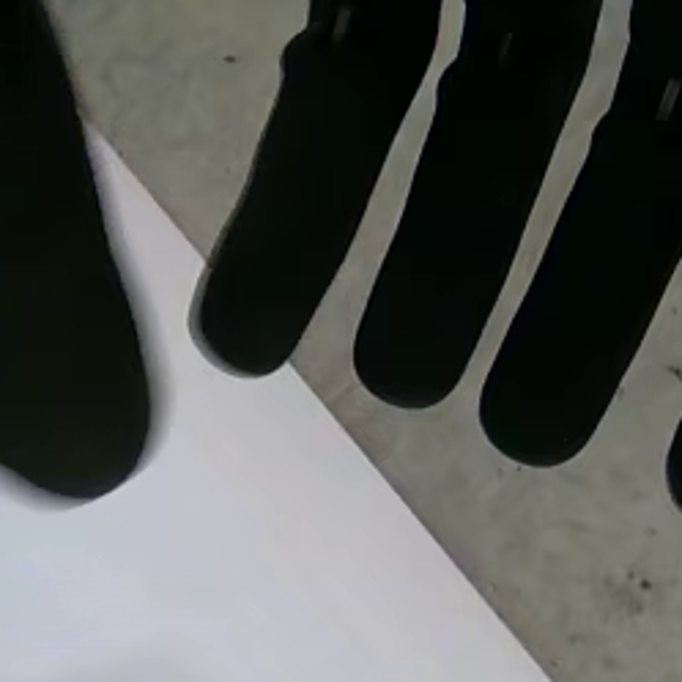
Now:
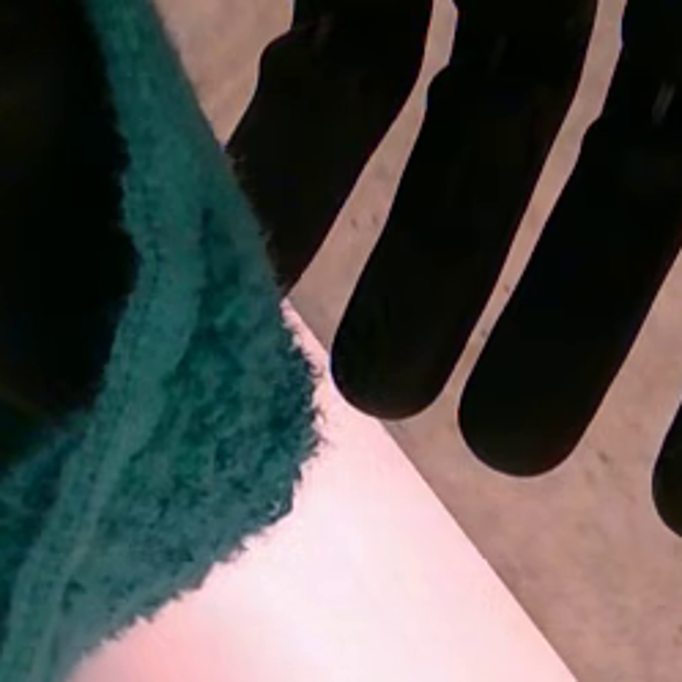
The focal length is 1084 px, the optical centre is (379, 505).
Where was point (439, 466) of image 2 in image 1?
out of view
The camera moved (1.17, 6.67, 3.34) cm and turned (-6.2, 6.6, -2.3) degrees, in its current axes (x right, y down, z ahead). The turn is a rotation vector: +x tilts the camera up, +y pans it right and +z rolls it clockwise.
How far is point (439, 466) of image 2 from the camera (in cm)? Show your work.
Match in image 1: out of view, so can't triangulate
Depth ≈ 59.5 cm
